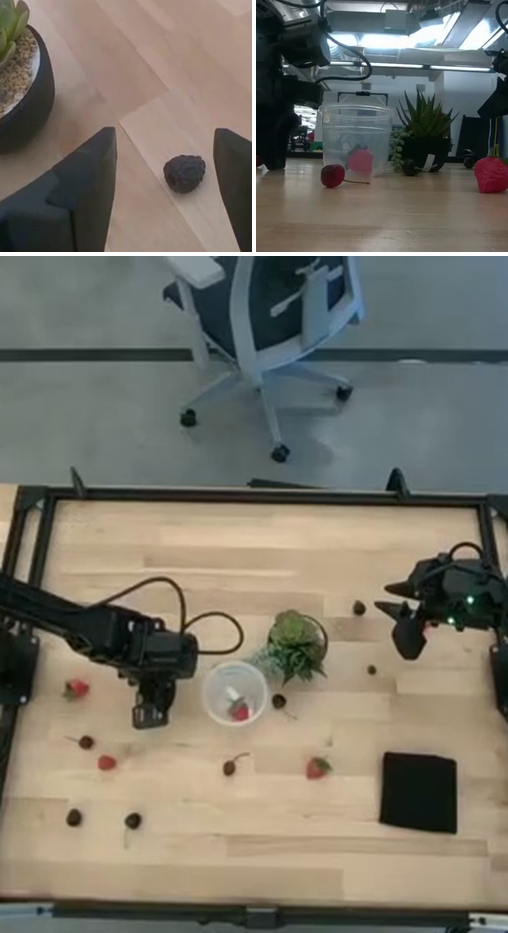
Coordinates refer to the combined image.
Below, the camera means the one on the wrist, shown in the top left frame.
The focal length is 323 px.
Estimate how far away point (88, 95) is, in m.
0.258
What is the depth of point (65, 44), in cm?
29.4
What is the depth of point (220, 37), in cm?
28.0
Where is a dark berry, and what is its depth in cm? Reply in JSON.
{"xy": [184, 172], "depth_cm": 20.1}
